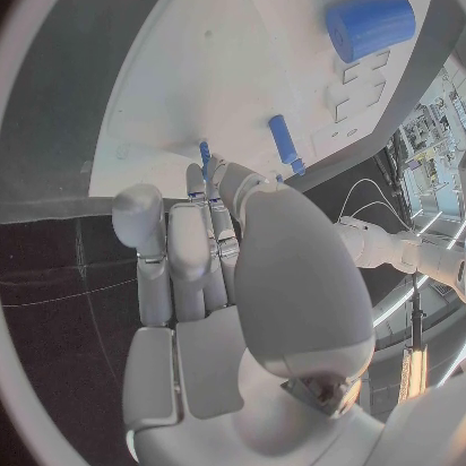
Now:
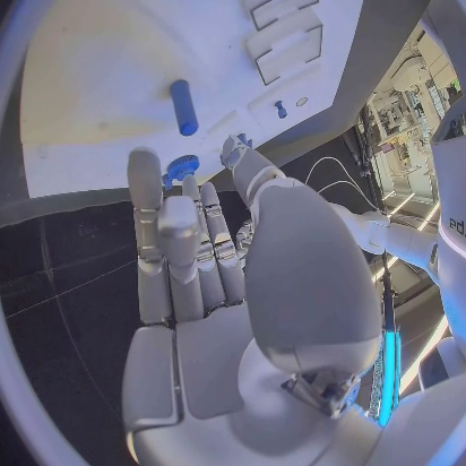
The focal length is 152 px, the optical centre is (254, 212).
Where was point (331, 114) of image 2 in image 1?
[370, 140]
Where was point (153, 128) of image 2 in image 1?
[238, 148]
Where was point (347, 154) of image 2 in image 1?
[380, 174]
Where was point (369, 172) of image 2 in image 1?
[400, 192]
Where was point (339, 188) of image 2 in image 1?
[375, 208]
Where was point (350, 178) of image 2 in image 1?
[385, 199]
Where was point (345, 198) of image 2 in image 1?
[381, 218]
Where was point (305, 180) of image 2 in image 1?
[343, 200]
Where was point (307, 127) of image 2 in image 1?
[348, 151]
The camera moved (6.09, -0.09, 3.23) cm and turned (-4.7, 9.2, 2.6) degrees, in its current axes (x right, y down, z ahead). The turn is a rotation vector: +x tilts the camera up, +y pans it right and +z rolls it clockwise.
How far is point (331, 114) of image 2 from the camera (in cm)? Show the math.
In image 1: (370, 140)
Lens distortion: too large to triangulate
Depth by eye ≈ 35.2 cm
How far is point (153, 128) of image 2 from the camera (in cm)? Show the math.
In image 1: (238, 148)
Lens distortion: too large to triangulate
Depth by eye ≈ 13.7 cm
